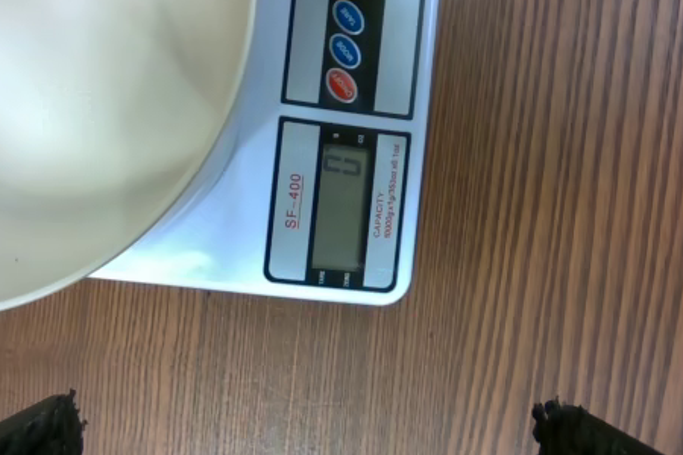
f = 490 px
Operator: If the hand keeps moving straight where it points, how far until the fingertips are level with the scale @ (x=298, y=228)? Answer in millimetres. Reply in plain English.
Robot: The approach depth from the fingertips to the scale @ (x=298, y=228) is about 115 millimetres.
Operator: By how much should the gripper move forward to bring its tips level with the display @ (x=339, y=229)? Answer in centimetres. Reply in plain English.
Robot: The fingertips would come level with the display @ (x=339, y=229) after a forward move of 11.7 centimetres.
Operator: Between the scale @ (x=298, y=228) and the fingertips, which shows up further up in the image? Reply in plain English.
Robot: In the image, the scale @ (x=298, y=228) appears further up.
